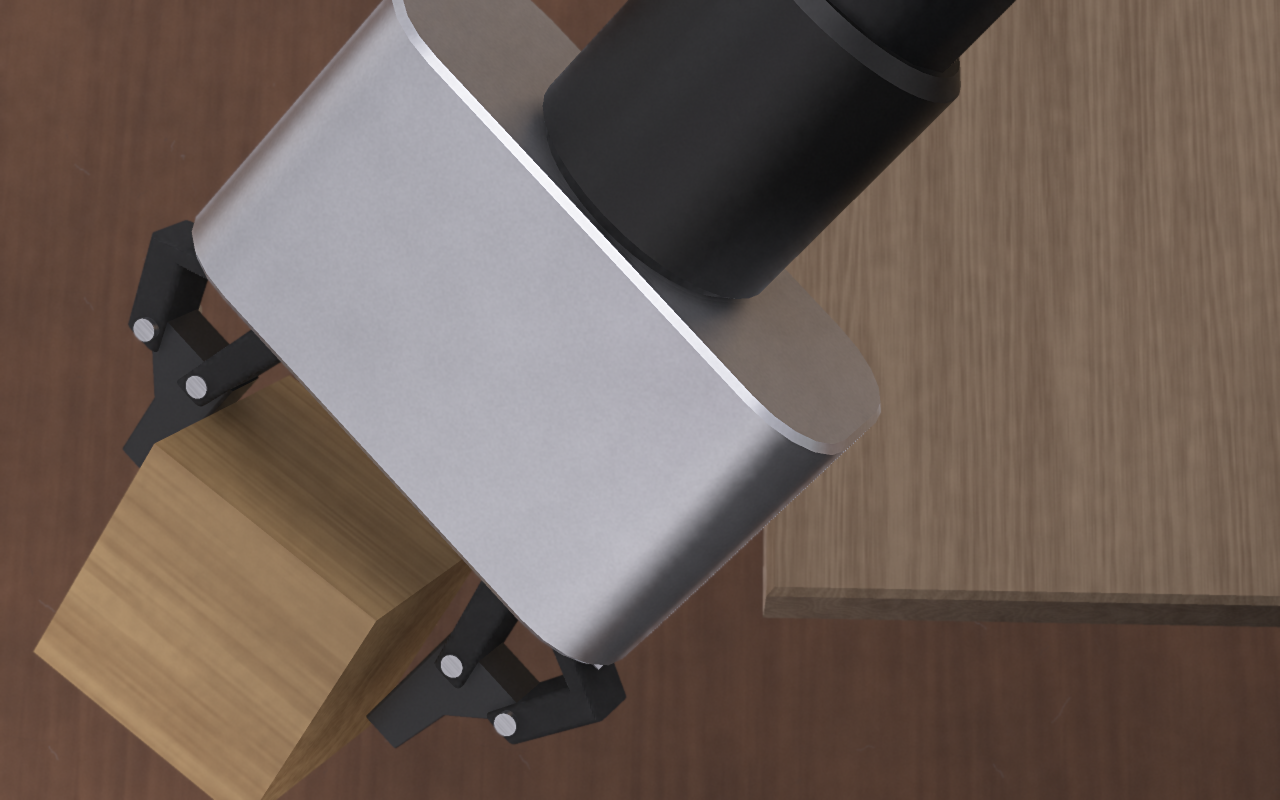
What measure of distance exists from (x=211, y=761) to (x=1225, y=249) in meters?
0.305

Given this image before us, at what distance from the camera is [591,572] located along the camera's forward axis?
1.634 feet

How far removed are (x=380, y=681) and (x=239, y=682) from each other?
0.040 m

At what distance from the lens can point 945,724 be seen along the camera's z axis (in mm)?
1451

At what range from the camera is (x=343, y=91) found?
495mm

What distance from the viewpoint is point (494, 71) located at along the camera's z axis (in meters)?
0.498

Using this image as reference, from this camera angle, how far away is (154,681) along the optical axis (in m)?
0.538

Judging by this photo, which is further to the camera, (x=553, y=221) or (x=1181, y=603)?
(x=1181, y=603)

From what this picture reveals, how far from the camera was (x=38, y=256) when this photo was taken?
152.6cm

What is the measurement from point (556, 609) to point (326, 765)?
96.8cm

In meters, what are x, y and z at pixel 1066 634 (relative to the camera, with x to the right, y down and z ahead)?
(0.222, 0.122, 1.463)

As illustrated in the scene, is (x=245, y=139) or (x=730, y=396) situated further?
(x=245, y=139)

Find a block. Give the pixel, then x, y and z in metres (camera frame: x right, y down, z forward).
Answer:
(253, 596), at (-0.072, 0.037, 0.525)

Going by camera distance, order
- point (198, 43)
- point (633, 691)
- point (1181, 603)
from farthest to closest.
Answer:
point (198, 43) > point (633, 691) > point (1181, 603)

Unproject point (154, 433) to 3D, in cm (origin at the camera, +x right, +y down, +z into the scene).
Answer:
(-9.5, 0.7, 54.9)

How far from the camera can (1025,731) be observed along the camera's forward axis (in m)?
1.449

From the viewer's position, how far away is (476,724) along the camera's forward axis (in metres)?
1.453

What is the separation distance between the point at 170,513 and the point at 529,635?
94.5 cm
